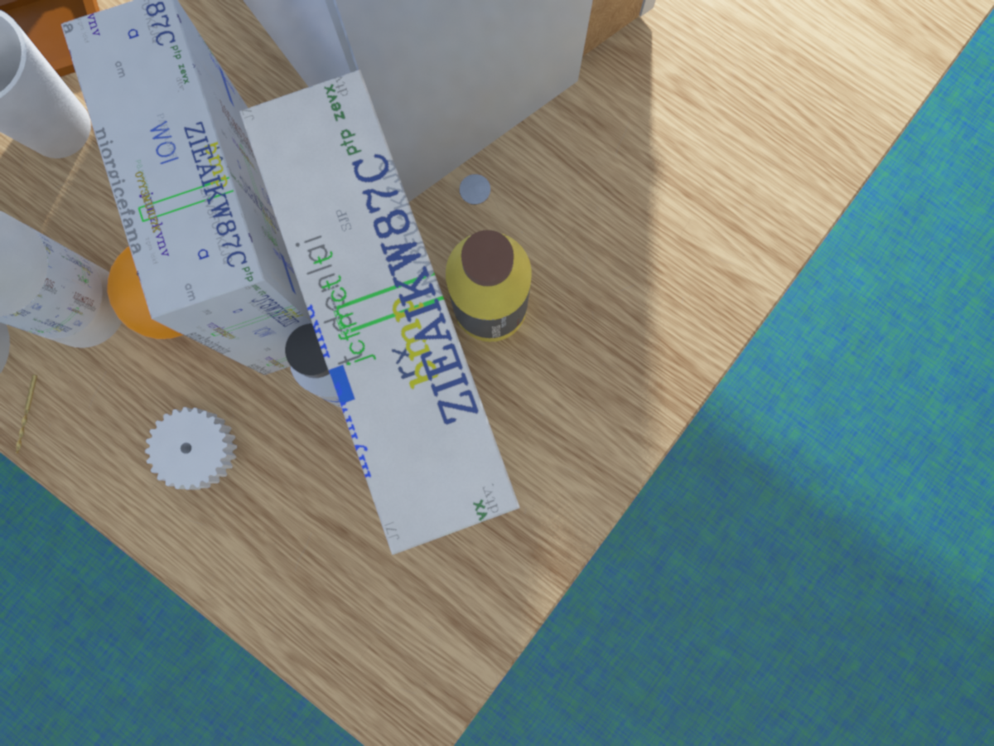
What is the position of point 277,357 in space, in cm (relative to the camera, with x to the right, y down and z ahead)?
(-14.6, -1.0, 61.4)

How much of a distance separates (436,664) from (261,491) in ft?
0.557

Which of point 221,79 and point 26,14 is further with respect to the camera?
point 26,14

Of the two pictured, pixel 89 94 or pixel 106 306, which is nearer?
pixel 89 94

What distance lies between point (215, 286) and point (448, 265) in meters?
0.160

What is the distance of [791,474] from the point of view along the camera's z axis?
1278mm

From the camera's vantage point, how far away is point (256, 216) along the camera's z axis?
487 millimetres

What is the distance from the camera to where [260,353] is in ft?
1.925

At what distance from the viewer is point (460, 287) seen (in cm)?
55.1

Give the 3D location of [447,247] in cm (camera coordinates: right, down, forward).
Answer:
(-3.6, -9.1, 66.6)

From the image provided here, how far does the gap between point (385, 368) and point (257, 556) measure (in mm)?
314

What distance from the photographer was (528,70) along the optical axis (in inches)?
23.68

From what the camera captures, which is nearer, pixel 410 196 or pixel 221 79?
pixel 221 79

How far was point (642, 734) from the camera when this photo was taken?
1234 millimetres

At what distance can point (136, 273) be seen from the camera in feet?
1.966

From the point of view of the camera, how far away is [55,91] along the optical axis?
0.613 meters

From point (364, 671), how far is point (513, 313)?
265mm
